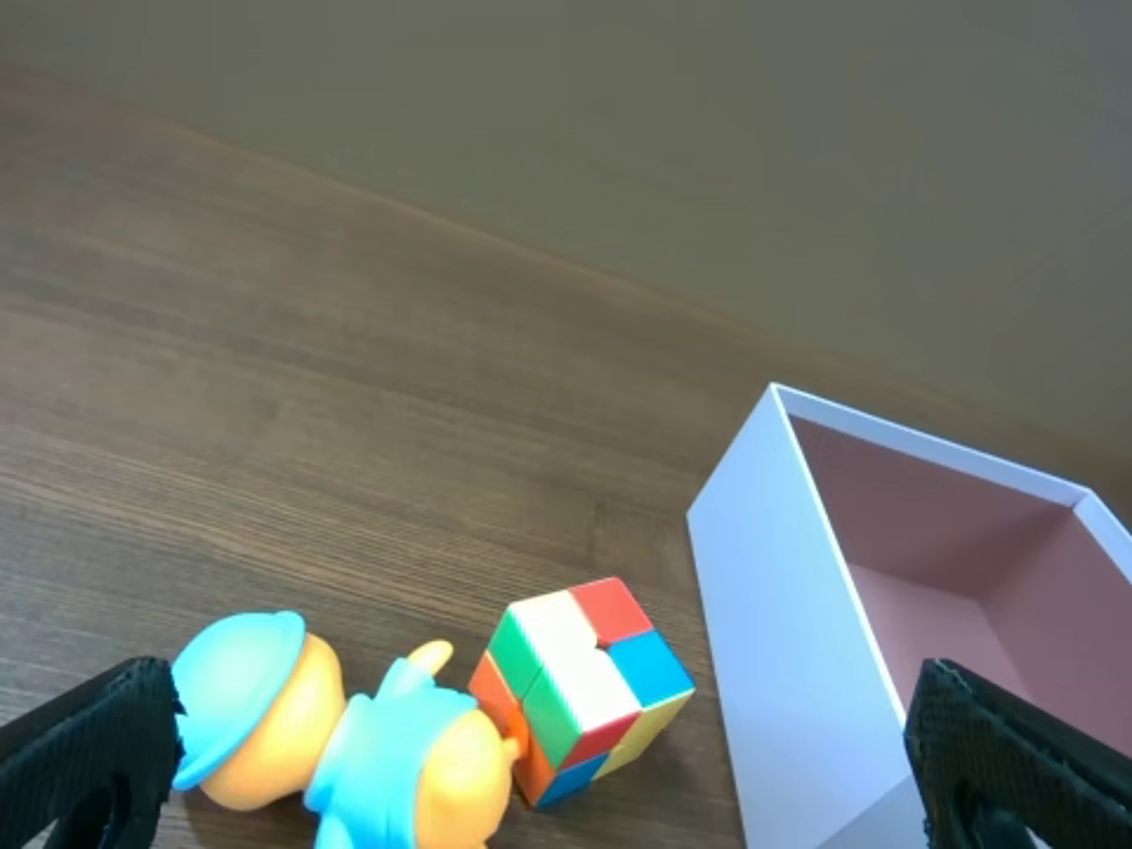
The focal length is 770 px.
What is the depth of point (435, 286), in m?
0.509
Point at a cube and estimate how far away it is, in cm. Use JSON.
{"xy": [583, 685], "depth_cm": 24.0}
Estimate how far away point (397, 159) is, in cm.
58.1
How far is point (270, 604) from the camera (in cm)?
28.1
